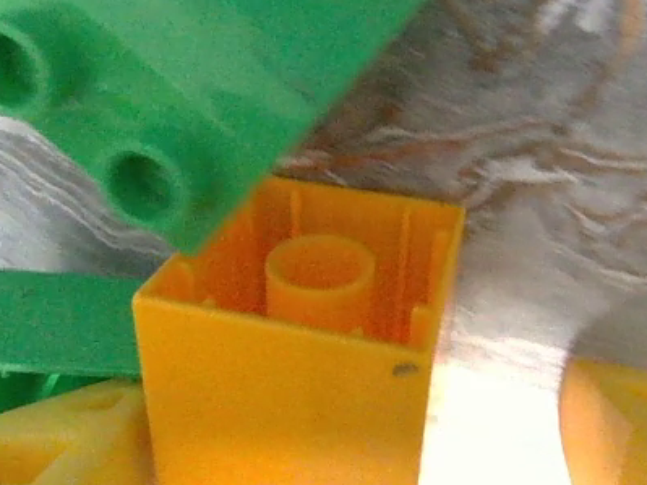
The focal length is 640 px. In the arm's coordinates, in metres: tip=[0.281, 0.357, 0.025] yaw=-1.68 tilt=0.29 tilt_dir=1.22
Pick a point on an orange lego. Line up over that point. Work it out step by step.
Orange lego: at (289, 338)
Where the gripper would land: (375, 396)
Error right in the picture ≈ -0.002 m
Error up in the picture ≈ 0.026 m
Picture right, in the arm's axes = (cos(yaw), sin(yaw)) = (cos(-1.68), sin(-1.68)) = (-0.109, -0.994)
Picture up, in the arm's axes = (-sin(yaw), cos(yaw)) = (0.994, -0.109)
Move = error right × picture right + error up × picture up = -0.002 × (-0.109, -0.994) + 0.026 × (0.994, -0.109) = (0.026, -0.001) m
Target = tip + move = (0.281, 0.357) + (0.026, -0.001) = (0.307, 0.356) m
Length of the move = √(0.026² + (-0.001)²) = 0.026 m
Already lined up (within 0.02 m)? 0.026 ≥ 0.02, so no
